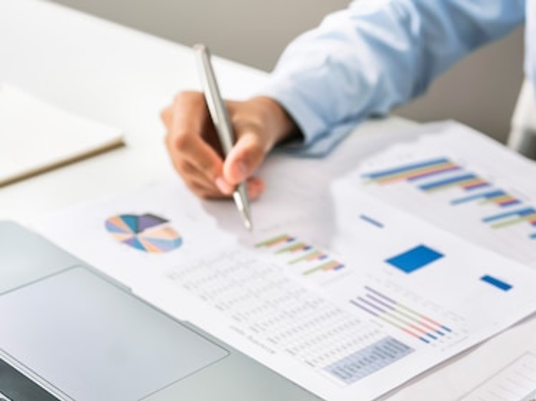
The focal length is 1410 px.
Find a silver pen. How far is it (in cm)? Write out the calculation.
Position in the image: (221, 123)
Opposite edges: (198, 43), (250, 229)
Apparent size = sqrt((250 - 198)^2 + (229 - 43)^2) = 193 px
True size: about 11.9 cm
Depth = focal length * true size / apparent size = 1410 * 11.9 / 193 = 86.9 cm
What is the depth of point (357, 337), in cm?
74.3
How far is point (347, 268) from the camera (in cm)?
80.4
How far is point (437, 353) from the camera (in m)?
0.735
